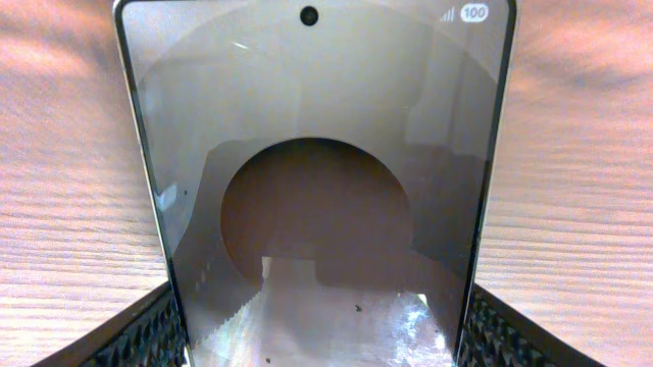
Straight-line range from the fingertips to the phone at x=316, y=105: 55 millimetres.
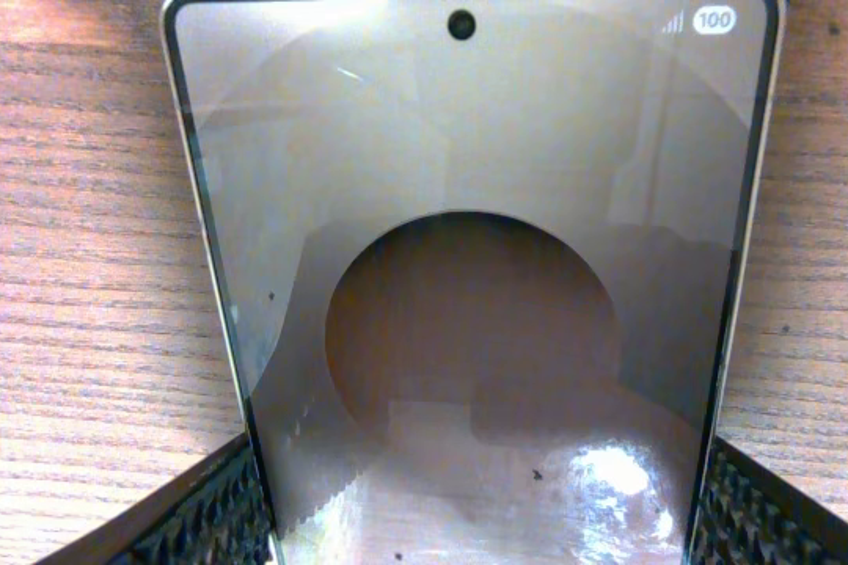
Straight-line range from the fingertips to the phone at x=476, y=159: 56 millimetres.
